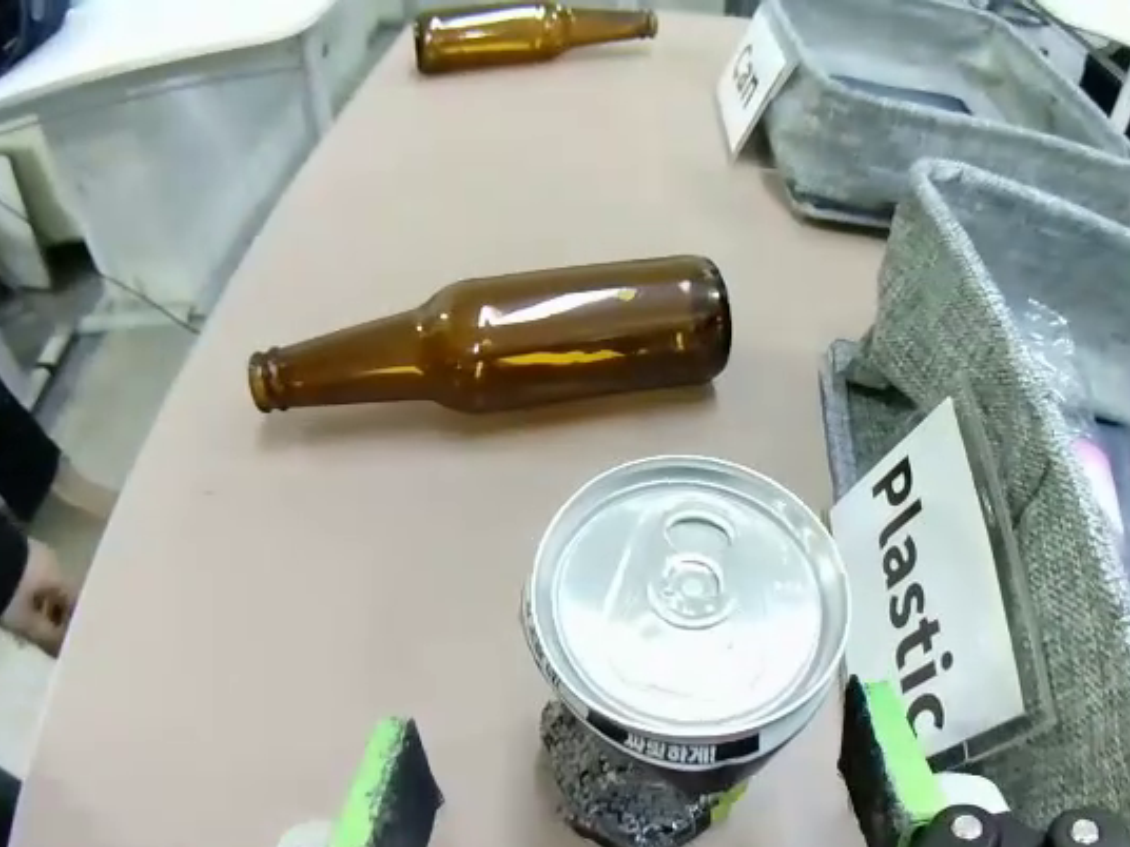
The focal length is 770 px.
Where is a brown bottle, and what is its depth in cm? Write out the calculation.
Position in the image: (532, 338)
Endpoints: (480, 278), (497, 410)
Apparent span = √((497 − 480)² + (410 − 278)²) = 133 px
Physical span ≈ 5.3 cm
Depth = focal length × physical span / apparent span = 770 × 5.3 / 133 = 30.7 cm
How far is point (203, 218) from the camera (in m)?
1.543
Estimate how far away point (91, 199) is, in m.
1.370
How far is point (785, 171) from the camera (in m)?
0.407
